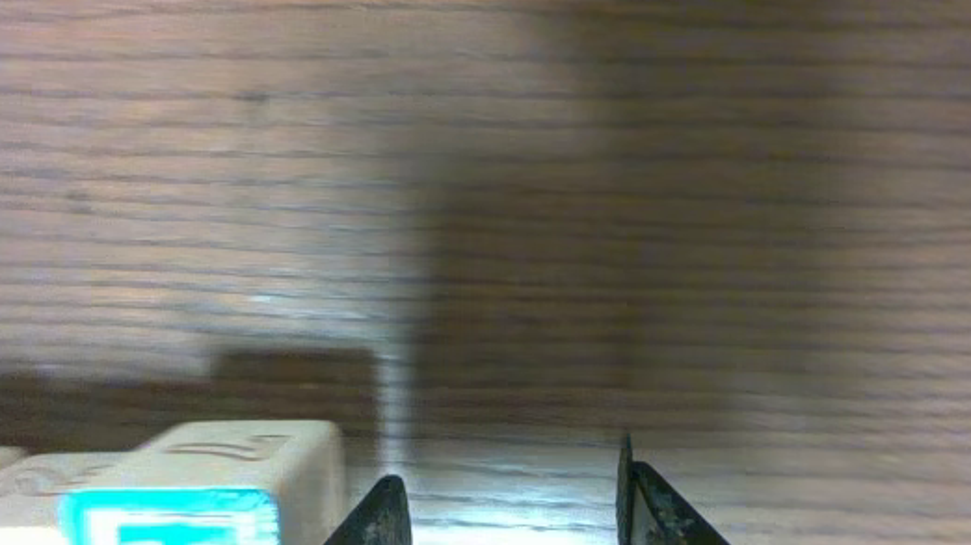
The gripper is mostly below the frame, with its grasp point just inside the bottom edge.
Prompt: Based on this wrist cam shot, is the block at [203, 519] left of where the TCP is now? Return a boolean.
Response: true

